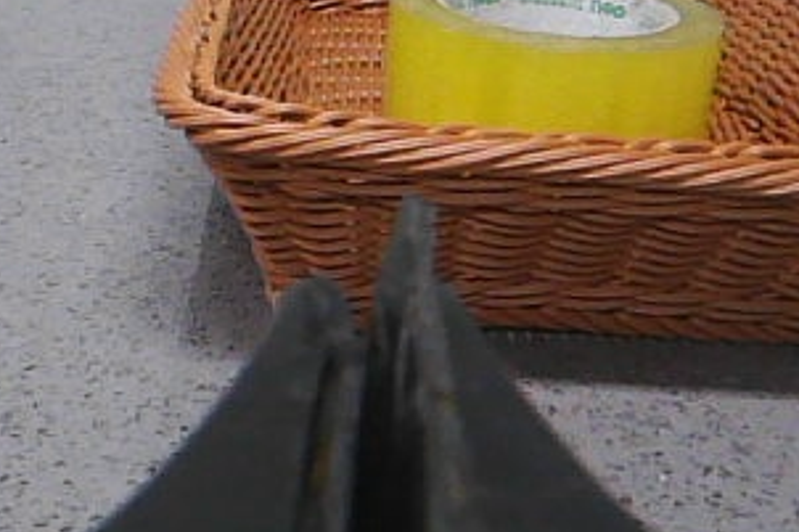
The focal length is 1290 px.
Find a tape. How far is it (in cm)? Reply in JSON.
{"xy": [530, 46], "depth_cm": 38.7}
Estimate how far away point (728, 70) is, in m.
0.529
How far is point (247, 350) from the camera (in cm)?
33.3
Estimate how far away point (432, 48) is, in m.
0.405
